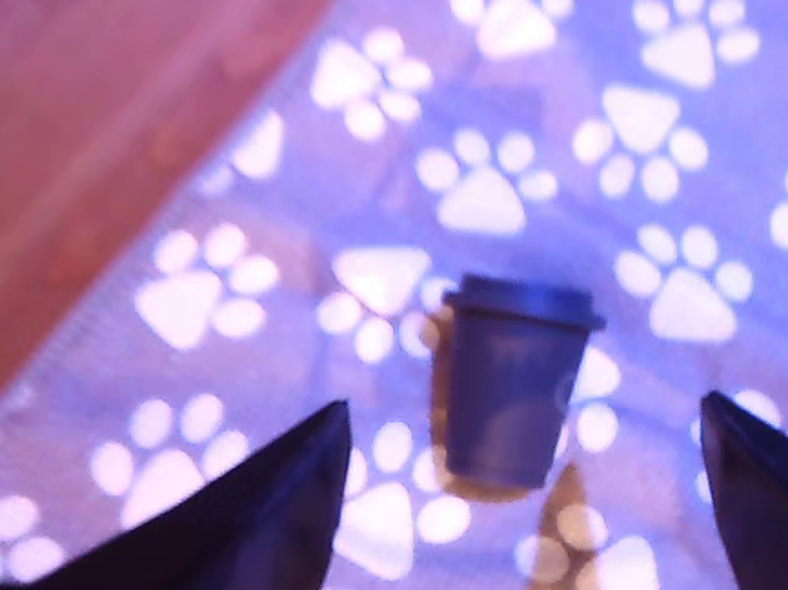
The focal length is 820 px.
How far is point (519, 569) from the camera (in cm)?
17.6
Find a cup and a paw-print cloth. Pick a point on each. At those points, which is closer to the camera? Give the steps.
Cup: pixel (517, 332), depth ≈ 16.4 cm
Paw-print cloth: pixel (712, 61), depth ≈ 21.7 cm
Comparison: 16.4 < 21.7
Answer: cup
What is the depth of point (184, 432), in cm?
18.6
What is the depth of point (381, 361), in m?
0.19
